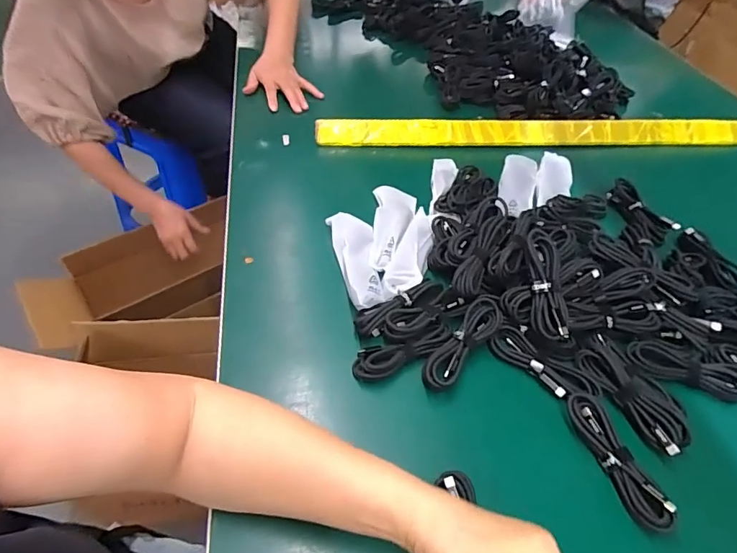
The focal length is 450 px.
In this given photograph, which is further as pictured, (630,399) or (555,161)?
(555,161)

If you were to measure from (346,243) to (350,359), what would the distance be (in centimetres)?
14.2

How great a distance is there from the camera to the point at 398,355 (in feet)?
1.489

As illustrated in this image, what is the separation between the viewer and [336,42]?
3.673 feet

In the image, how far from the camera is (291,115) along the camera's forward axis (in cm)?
78.3

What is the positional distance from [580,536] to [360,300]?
289 mm

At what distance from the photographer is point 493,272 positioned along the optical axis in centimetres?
50.1

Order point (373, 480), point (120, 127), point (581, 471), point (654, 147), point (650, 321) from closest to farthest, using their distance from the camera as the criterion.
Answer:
point (373, 480), point (581, 471), point (650, 321), point (654, 147), point (120, 127)

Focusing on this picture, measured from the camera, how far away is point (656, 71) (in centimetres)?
118.9

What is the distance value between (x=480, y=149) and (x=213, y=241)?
0.718 metres

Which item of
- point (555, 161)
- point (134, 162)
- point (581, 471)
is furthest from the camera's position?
point (134, 162)

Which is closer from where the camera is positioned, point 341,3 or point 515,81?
point 515,81

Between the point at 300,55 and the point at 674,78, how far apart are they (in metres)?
0.967

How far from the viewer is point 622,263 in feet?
1.678

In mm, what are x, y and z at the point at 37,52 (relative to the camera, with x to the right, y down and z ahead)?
(-593, -402, 781)

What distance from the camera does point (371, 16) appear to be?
1128mm

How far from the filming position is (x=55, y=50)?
30.93 inches

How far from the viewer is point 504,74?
34.01 inches

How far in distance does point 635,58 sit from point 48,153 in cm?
244.8

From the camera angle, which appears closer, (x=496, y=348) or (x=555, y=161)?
(x=496, y=348)

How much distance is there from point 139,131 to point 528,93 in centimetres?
91.1

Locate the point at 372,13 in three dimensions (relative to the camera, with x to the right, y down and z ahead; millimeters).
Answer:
(9, -690, 1162)

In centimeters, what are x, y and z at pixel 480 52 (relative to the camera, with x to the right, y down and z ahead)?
(22.7, -45.4, 90.6)
